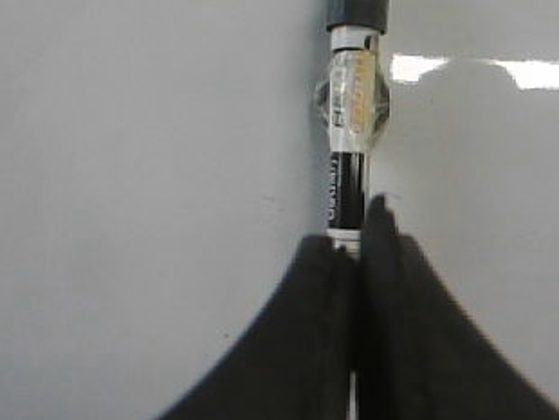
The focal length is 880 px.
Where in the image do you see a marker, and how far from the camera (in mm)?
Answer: [356, 74], 297 mm
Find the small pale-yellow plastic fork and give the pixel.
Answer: I don't see a small pale-yellow plastic fork.
